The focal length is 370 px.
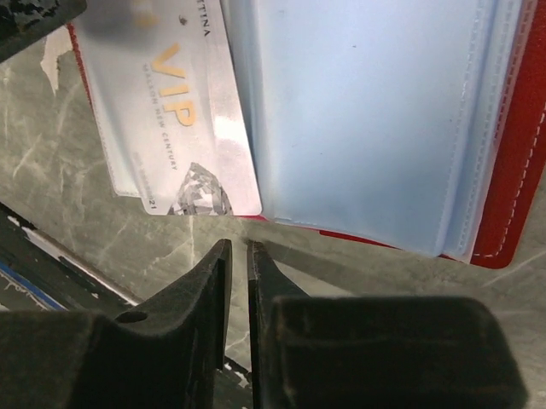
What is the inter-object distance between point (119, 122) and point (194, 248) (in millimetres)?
66

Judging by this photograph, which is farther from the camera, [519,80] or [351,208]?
[351,208]

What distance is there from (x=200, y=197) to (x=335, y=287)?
0.064 m

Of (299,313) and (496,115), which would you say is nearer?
(299,313)

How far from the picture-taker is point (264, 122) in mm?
117

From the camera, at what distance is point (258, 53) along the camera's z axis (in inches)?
4.23

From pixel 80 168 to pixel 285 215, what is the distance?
115mm

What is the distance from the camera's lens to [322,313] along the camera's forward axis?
0.033 m

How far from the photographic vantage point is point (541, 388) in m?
0.131

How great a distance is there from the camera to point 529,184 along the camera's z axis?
0.100 m

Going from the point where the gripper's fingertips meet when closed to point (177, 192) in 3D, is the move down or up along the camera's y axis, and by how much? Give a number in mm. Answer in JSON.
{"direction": "up", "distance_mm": 23}

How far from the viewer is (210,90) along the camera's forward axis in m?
0.119

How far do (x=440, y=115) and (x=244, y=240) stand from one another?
0.091 m

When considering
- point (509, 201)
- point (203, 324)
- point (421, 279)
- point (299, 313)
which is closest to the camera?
point (299, 313)

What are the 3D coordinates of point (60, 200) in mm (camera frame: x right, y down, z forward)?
(-121, -2, 203)

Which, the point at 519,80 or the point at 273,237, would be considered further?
the point at 273,237

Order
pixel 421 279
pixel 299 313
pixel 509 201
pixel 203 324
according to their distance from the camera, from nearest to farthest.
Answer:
1. pixel 299 313
2. pixel 203 324
3. pixel 509 201
4. pixel 421 279

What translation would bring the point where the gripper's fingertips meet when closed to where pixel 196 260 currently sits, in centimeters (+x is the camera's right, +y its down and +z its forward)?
(-2.3, 0.9, 2.8)

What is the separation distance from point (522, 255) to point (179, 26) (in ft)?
0.410

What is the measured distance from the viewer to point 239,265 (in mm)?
166

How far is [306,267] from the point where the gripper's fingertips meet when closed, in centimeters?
2.8

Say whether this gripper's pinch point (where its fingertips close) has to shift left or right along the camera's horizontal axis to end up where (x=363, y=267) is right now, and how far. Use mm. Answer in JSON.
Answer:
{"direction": "right", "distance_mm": 46}

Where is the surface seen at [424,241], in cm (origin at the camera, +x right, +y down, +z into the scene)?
(4.5, 1.1, 11.3)

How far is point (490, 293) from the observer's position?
0.122 metres

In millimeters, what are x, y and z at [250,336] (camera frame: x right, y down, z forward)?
(-3, 15, 43)

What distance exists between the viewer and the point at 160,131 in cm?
13.4

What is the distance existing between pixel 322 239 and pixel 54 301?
0.224 m
